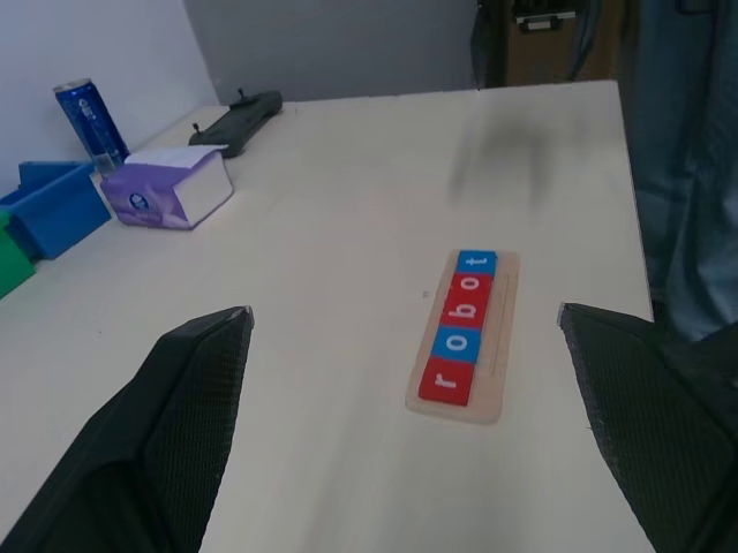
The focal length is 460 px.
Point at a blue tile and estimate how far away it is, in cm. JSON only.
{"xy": [454, 345], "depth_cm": 31.1}
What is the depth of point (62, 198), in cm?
53.9
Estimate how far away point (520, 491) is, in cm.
23.4
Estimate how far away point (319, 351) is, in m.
0.335
